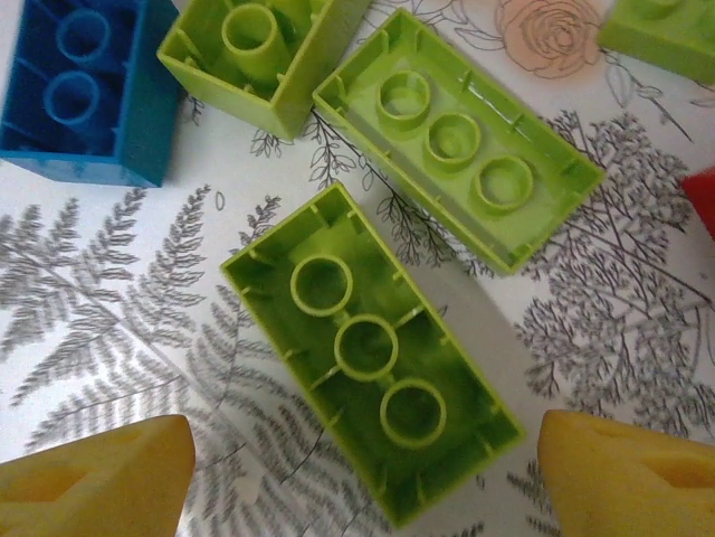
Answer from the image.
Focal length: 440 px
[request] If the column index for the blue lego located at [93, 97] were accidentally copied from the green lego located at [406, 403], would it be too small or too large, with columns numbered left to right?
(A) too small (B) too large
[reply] B
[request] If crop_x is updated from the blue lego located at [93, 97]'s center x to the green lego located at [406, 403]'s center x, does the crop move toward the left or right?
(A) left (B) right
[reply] B
